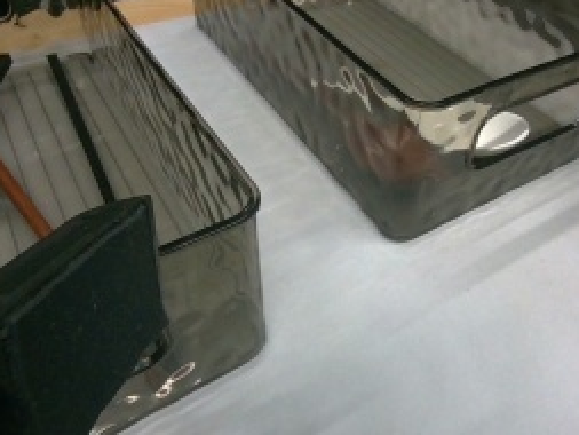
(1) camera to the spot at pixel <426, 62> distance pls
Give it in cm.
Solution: I'd say 34 cm.
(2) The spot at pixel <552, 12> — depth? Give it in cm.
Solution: It's 26 cm away.
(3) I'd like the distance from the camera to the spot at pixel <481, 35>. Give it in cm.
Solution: Depth: 32 cm.
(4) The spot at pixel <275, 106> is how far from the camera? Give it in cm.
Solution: The depth is 29 cm.
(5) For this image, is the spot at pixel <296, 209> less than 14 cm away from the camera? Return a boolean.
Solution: False
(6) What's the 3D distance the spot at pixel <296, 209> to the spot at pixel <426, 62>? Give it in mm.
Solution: My estimate is 167 mm.
